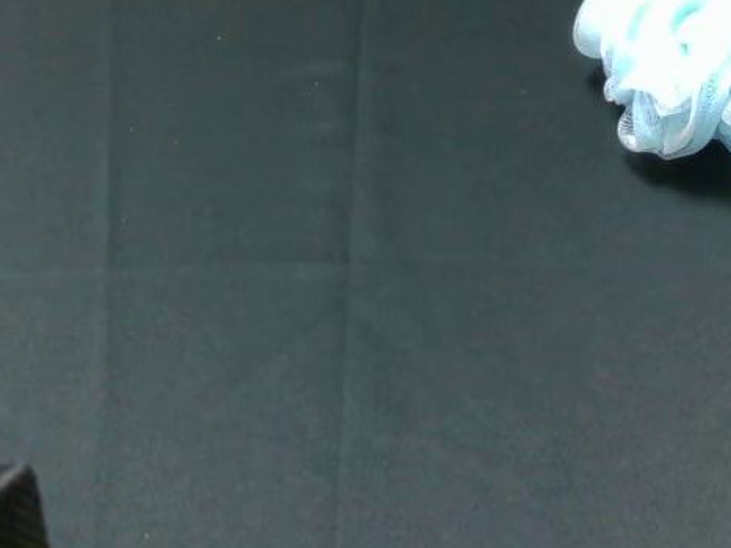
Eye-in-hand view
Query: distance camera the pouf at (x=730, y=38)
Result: Estimated at 358 mm.
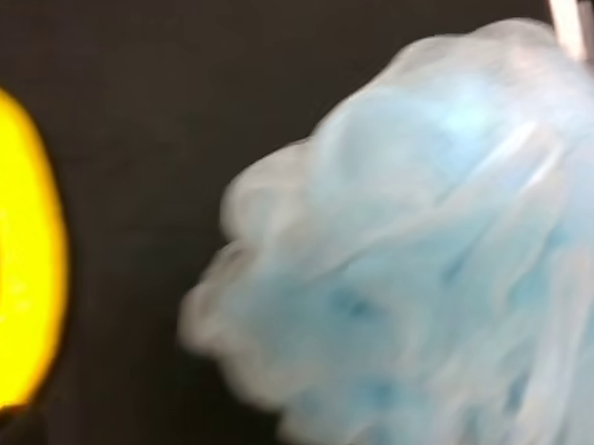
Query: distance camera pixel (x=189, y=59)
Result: Estimated at 486 mm.
